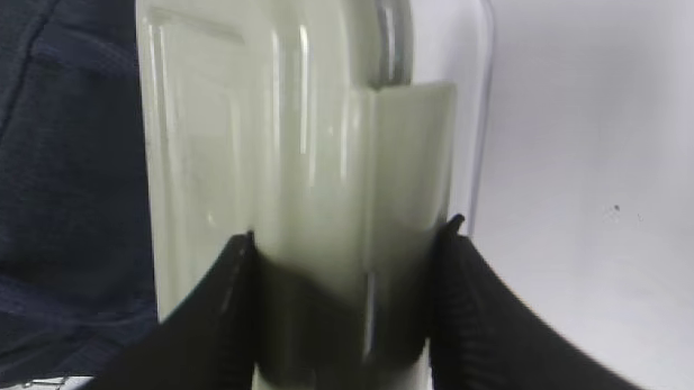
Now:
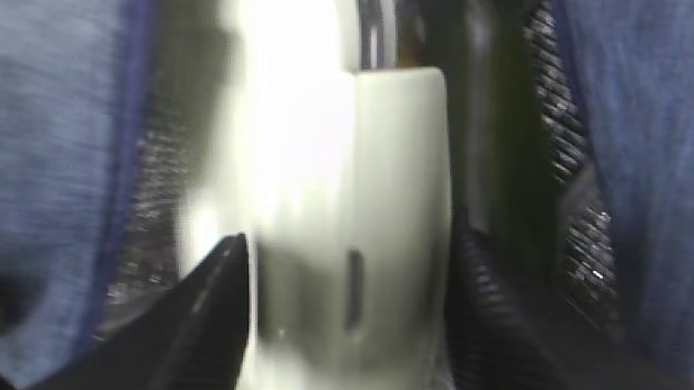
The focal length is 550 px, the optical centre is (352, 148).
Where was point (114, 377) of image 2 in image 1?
on the gripper
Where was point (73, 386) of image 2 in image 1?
on the gripper
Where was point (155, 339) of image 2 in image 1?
on the gripper
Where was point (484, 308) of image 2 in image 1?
on the gripper
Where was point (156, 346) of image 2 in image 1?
on the gripper
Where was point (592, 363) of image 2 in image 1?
on the gripper
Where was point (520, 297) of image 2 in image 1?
on the gripper
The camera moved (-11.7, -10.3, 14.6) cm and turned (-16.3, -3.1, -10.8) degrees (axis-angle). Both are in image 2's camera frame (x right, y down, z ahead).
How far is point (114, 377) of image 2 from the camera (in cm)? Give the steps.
In image 1: it moves with the camera, so can't triangulate
Depth by eye ≈ 6.8 cm
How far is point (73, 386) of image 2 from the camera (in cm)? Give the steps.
In image 1: it moves with the camera, so can't triangulate
Depth by eye ≈ 6.6 cm
